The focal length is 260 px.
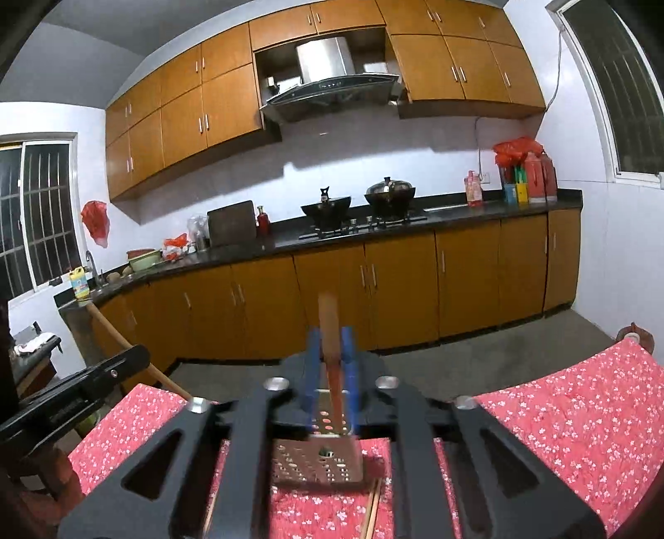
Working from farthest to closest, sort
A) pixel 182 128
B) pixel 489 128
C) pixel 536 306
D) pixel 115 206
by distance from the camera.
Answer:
pixel 115 206, pixel 489 128, pixel 182 128, pixel 536 306

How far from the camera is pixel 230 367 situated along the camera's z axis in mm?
1618

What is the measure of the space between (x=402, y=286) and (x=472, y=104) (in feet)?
4.307

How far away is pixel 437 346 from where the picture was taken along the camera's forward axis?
1453mm

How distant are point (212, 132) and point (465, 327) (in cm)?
204.4

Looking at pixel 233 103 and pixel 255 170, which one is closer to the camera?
pixel 233 103

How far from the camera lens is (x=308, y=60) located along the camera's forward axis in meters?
1.261

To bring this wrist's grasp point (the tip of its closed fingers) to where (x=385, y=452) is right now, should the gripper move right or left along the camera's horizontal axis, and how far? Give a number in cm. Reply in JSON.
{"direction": "right", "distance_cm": 7.5}

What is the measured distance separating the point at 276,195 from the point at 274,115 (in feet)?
1.982

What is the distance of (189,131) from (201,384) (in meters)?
1.744

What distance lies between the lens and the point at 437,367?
1276 millimetres

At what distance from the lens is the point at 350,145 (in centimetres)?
168.7

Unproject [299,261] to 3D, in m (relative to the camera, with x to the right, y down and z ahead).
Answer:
(-0.173, -0.043, 1.360)

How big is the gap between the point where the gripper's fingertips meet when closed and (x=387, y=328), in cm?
137.6

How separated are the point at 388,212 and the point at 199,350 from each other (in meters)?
1.623

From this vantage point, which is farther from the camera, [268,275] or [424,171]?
[424,171]

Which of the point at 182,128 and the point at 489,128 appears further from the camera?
the point at 489,128

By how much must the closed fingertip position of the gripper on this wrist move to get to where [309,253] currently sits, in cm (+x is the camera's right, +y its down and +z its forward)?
(-11.5, -12.2, 121.4)

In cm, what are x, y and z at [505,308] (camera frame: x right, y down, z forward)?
(108.4, 24.5, 132.0)

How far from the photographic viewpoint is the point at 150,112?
4.466 ft

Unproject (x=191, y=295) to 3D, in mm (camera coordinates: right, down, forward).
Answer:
(-917, 174, 1502)

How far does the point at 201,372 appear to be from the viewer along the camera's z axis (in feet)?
5.193

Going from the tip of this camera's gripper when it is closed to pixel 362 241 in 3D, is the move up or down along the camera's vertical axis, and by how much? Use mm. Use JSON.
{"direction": "up", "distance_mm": 177}

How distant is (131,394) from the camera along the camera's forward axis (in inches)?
17.35

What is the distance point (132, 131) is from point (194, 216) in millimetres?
1014

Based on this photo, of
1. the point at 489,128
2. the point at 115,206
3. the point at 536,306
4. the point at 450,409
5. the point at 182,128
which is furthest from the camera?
the point at 115,206

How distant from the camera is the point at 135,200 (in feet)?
6.417
